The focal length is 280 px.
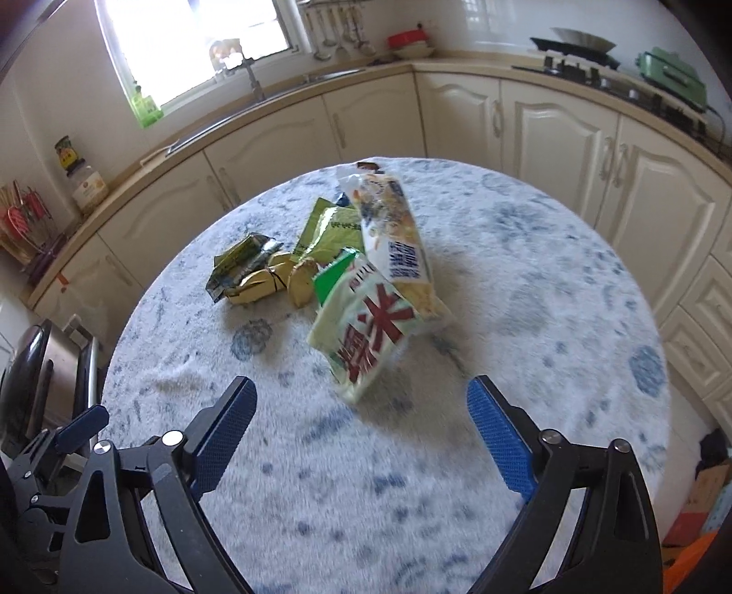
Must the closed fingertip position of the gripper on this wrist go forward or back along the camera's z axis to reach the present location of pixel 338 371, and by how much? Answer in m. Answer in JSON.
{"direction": "forward", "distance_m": 0.038}

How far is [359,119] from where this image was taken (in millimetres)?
883

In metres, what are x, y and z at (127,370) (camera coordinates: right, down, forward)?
(-0.245, 0.075, 0.217)

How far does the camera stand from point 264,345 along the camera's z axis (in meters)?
0.204

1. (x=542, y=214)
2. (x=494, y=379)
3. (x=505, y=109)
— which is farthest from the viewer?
(x=505, y=109)

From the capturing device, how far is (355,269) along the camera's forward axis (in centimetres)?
15.3

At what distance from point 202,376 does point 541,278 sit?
0.276 m

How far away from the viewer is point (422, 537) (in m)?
0.102

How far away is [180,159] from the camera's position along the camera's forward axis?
643mm

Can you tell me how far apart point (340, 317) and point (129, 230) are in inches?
35.54

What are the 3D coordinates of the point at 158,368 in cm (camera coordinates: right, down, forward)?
(-18.8, 6.5, 21.1)

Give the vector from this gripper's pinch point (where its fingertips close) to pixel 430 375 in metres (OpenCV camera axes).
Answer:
(0.042, 0.009, 0.032)

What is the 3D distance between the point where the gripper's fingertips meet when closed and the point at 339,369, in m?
0.040

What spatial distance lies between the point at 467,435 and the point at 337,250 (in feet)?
0.504

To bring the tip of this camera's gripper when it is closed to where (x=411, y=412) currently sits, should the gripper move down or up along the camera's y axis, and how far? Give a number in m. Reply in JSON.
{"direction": "down", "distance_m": 0.028}

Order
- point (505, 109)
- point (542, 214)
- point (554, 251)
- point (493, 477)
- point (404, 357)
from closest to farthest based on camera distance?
1. point (493, 477)
2. point (404, 357)
3. point (554, 251)
4. point (542, 214)
5. point (505, 109)

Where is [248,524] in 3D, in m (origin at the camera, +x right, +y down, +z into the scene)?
(-0.066, 0.134, 0.119)

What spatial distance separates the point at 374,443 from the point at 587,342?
152 mm

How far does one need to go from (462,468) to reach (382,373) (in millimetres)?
76

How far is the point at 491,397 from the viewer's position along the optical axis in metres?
0.090

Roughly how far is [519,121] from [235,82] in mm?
1219

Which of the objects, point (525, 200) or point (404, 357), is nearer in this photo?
point (404, 357)

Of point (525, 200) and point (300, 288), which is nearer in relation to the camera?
point (300, 288)

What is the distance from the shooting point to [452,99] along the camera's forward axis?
2.646ft

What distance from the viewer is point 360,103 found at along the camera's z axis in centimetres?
84.2

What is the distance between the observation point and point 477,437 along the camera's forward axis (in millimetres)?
130

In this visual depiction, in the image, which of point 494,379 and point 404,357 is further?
point 404,357
